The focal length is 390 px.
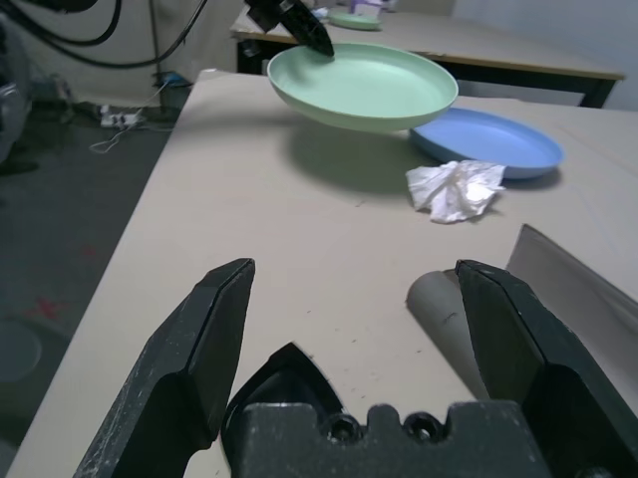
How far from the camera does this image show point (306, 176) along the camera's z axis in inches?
15.00

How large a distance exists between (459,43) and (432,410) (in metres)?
1.442

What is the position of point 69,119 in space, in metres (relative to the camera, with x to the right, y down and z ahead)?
(-1.300, -0.616, 2.090)

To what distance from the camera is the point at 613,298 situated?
21.3cm

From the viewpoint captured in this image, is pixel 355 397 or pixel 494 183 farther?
pixel 494 183

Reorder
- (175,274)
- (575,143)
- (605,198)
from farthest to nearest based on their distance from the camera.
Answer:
1. (575,143)
2. (605,198)
3. (175,274)

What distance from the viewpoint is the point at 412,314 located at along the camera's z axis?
25.0cm

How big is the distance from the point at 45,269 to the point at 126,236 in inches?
46.15

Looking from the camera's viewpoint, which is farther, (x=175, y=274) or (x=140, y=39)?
(x=140, y=39)

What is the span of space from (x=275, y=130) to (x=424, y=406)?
352 millimetres

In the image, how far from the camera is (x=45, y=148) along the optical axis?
1815 mm

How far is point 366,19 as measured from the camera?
1232 mm

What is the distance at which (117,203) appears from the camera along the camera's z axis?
1542 mm

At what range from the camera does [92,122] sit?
6.932 ft

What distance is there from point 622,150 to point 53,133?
225.3 cm

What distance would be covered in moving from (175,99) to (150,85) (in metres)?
0.148

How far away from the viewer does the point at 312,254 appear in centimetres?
28.5

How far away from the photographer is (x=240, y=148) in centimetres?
40.8

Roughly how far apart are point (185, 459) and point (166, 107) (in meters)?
2.427

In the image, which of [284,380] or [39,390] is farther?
[39,390]

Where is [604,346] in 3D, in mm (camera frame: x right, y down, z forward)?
(164, 63, 221)

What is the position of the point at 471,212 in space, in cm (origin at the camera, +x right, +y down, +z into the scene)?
(14.3, -2.1, 35.7)

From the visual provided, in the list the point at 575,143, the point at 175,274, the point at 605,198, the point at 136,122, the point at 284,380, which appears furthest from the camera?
the point at 136,122
